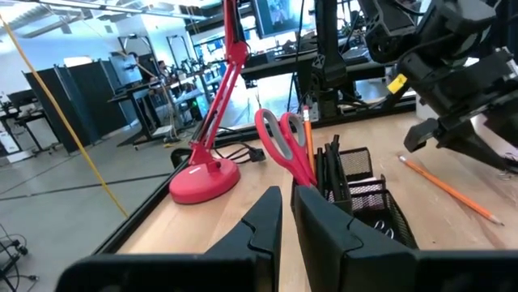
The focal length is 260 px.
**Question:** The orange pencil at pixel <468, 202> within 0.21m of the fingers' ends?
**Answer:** nope

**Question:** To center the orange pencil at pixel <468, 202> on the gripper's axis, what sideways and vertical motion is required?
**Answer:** right: 0.237m, down: 0.111m

